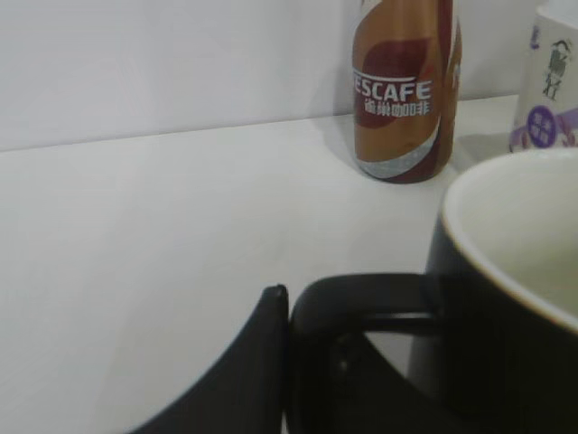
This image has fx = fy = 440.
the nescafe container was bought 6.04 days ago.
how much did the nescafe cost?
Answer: i can't tell the price of the nescafe from the photo.
Which is farther out, the point at (514, 61) or the black cup at pixel (506, 298)?
Answer: the point at (514, 61)
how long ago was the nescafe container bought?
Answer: it was bought 6.04 days ago.
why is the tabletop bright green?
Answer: the tabletop isn't green, it's white.
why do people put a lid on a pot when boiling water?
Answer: a lid keeps the heat in so the water boils faster.
Need depth of the point at (318, 105) from the camera. (Unit: mm)
Answer: 335 mm
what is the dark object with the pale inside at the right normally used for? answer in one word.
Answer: drinking
how far is the point at (187, 85) from the point at (318, 105) in real life
(Unit: mm)
Answer: 97 mm
Straight-line distance, the black cup at pixel (506, 298) to the point at (314, 402) (mm)?
Answer: 41 mm
